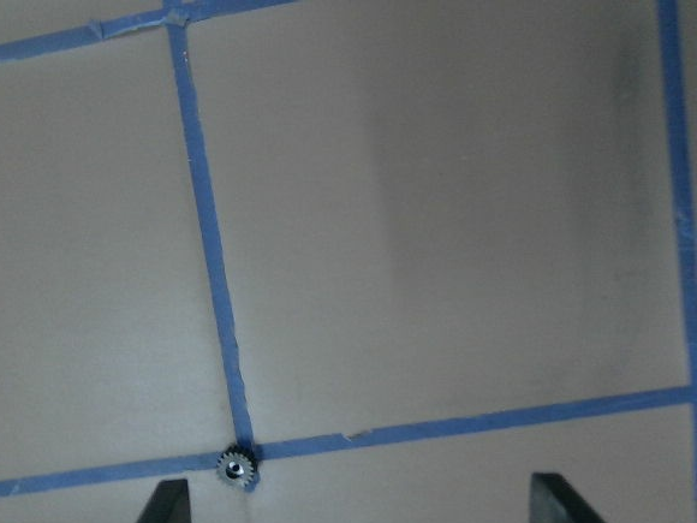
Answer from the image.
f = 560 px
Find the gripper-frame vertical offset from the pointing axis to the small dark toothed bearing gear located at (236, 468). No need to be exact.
Down: 0.06 m.
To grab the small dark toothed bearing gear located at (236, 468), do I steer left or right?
Left.
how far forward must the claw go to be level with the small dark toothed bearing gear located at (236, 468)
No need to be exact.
0.15 m.
